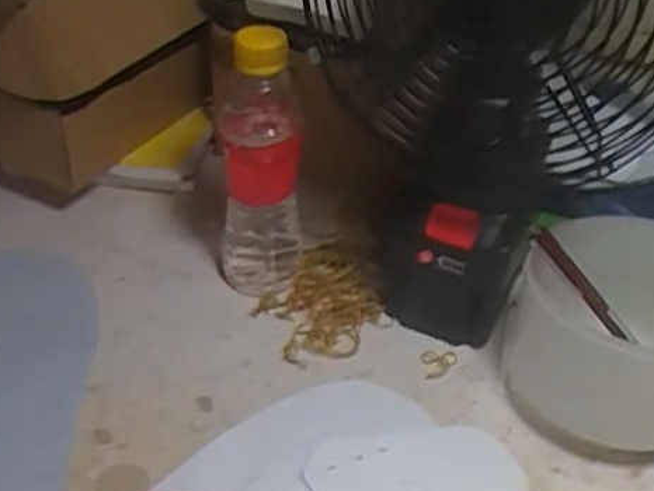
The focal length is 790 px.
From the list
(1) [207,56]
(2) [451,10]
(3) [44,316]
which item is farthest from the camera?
(1) [207,56]

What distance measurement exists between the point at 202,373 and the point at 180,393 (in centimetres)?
2.1

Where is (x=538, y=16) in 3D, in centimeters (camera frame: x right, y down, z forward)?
(10.8, -11.8, 41.1)

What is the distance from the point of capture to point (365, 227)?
60.9 cm

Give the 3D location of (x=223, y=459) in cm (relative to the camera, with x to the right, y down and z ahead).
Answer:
(-6.0, 12.3, 44.8)

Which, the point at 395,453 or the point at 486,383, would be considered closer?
the point at 395,453

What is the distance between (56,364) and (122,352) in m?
0.04

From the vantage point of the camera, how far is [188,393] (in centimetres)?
49.2

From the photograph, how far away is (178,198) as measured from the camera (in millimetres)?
667

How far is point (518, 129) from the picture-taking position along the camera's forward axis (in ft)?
1.55

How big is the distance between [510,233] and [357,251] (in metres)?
0.14

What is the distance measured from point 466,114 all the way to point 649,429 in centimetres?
20.4

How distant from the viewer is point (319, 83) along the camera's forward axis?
2.022 feet

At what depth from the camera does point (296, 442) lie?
17.93 inches

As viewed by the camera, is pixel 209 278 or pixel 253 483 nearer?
pixel 253 483

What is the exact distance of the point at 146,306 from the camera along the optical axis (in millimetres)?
560

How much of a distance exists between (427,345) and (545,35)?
216 millimetres

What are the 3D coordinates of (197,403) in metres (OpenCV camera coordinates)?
(-0.081, 0.098, 0.485)

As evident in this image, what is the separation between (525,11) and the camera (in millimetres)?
409

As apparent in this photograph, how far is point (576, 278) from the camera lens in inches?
18.32

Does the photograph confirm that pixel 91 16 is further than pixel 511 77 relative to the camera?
Yes

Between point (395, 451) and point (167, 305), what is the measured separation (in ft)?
0.67

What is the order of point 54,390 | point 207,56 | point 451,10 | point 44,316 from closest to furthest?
point 451,10
point 54,390
point 44,316
point 207,56
